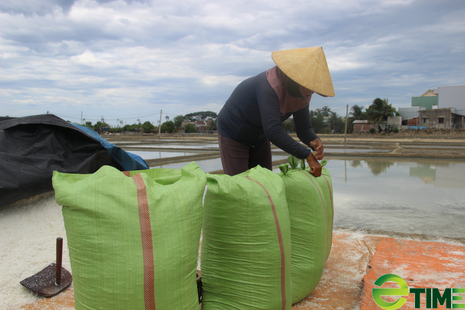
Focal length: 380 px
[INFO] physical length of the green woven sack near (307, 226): 0.76 metres
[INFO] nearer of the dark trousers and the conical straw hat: The conical straw hat
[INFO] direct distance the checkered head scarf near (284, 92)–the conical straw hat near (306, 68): 0.21 metres
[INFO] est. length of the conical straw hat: 0.42 metres
